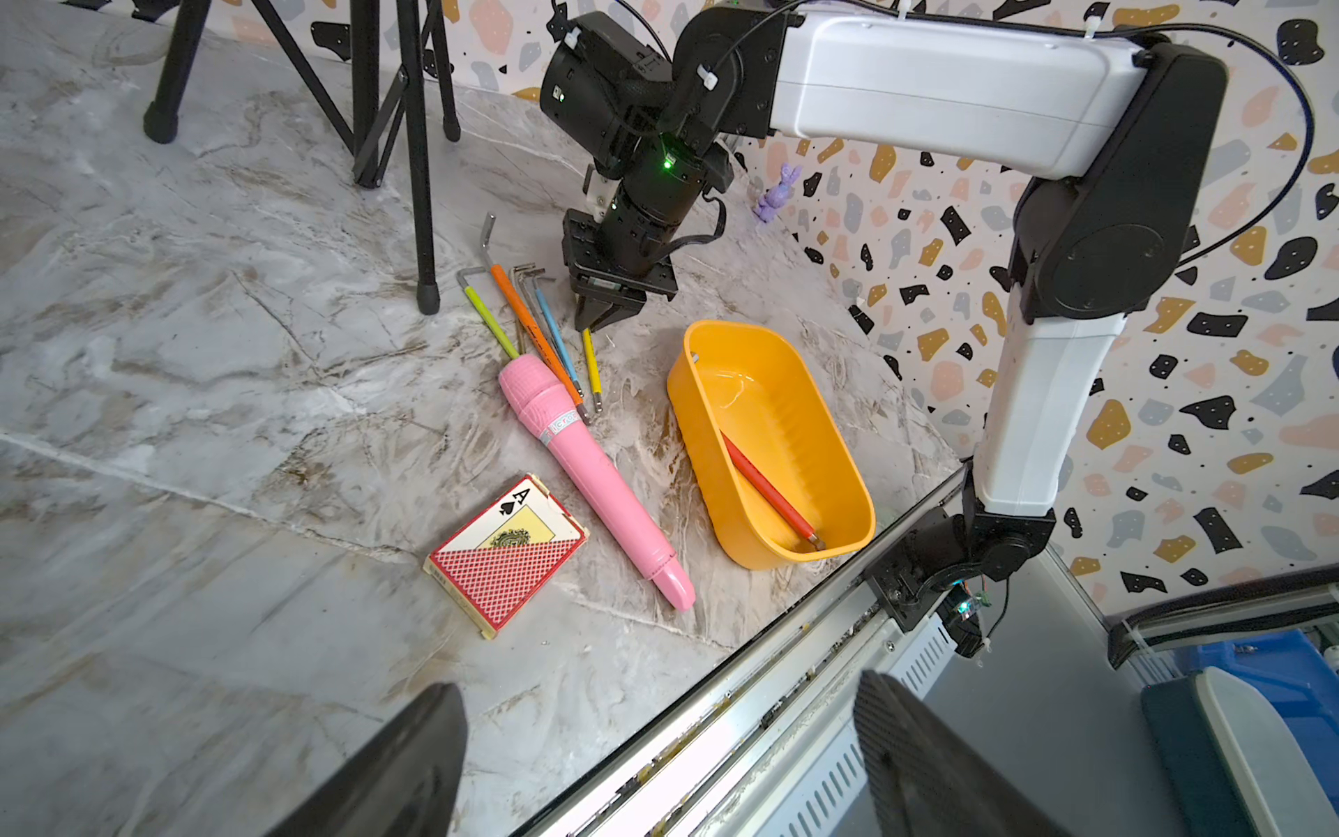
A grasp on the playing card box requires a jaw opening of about 6.2 centimeters.
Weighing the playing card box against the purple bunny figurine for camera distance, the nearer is the playing card box.
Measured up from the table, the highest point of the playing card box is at 2.1 centimeters.
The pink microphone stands 4.3 centimeters high.
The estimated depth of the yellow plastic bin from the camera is 55.9 centimeters.
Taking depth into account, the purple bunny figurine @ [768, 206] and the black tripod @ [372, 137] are 60.3 centimeters apart.
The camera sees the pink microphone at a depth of 36.6 centimeters.
